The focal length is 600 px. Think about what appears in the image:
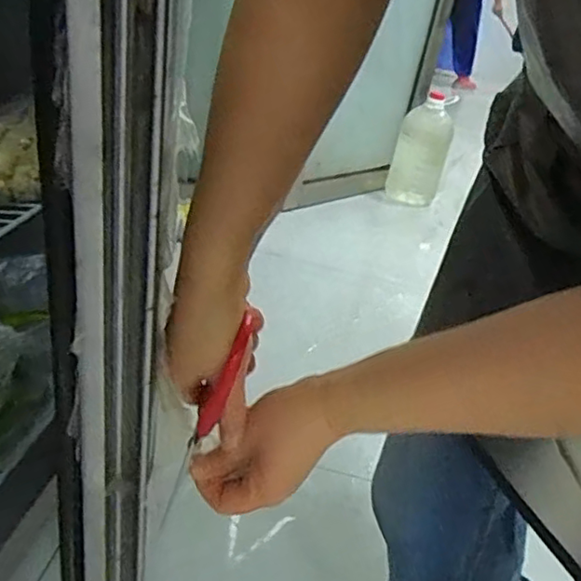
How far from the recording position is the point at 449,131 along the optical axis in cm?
236.0

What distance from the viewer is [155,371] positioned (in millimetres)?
364

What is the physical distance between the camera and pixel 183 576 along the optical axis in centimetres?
88.7

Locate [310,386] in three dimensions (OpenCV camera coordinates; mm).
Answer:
(13, 60, 378)

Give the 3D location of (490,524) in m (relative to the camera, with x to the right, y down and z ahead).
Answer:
(0.172, 0.201, 0.520)

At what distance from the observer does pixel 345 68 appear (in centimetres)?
33.7

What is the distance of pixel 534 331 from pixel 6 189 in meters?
0.594

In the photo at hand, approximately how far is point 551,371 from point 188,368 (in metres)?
0.199

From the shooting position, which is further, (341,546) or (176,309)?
(341,546)

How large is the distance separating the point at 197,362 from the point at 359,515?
2.372 feet

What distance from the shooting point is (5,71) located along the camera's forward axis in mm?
713

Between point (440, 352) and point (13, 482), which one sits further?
point (13, 482)

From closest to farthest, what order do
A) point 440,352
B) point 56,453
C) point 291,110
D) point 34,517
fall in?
1. point 291,110
2. point 440,352
3. point 34,517
4. point 56,453

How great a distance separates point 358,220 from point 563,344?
75.74 inches

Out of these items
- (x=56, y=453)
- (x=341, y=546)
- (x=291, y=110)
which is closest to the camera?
(x=291, y=110)

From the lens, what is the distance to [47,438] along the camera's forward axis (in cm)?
82.6

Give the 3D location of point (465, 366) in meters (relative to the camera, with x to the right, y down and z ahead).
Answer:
(0.094, 0.041, 0.324)

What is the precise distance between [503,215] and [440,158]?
200.9 cm

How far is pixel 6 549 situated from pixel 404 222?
1703 mm

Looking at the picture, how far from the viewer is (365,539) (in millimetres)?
956

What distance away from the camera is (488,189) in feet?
1.611

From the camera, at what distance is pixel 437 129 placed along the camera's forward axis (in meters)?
2.345

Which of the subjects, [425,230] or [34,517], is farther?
[425,230]
